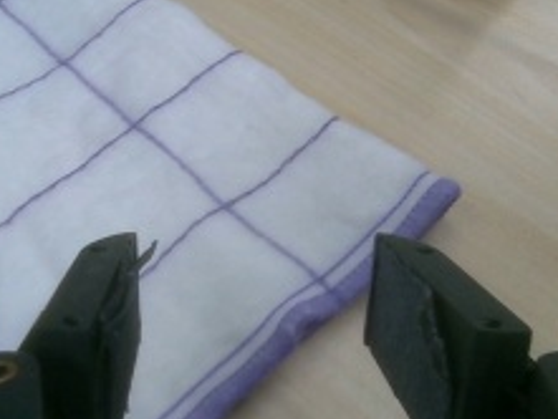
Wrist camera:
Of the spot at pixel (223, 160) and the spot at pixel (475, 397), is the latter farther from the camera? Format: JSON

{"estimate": false}

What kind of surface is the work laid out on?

It's on a light wood-grain surface.

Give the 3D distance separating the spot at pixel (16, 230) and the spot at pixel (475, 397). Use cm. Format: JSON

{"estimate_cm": 15.0}

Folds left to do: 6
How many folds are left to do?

There are 6 folds left to do.

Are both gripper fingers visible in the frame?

Yes, both fingers are in view.

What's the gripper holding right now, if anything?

Nothing, the jaws are open

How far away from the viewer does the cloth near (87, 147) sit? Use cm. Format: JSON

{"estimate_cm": 19.0}

